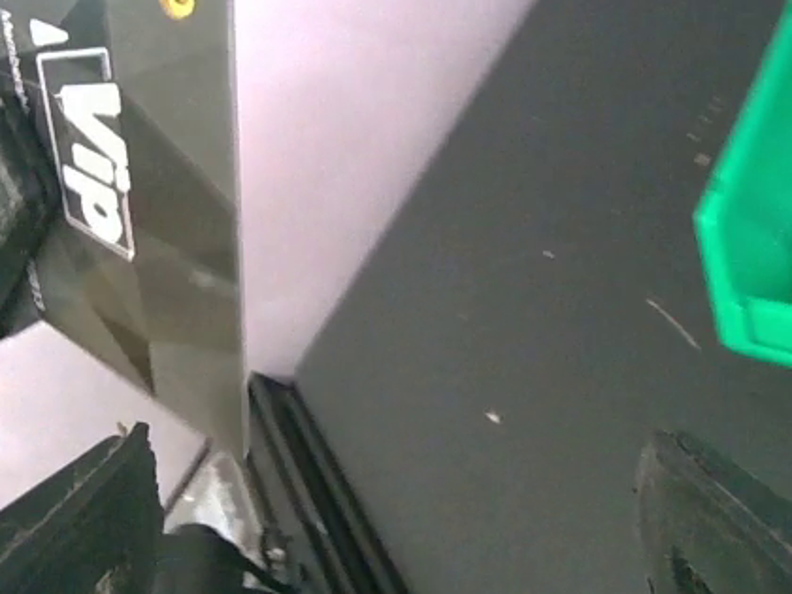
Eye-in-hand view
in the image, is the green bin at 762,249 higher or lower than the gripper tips higher
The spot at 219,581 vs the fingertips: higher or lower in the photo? lower
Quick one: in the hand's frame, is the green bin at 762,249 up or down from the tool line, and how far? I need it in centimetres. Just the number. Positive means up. -8
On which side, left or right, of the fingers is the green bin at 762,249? right
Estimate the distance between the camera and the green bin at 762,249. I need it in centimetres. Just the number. 32
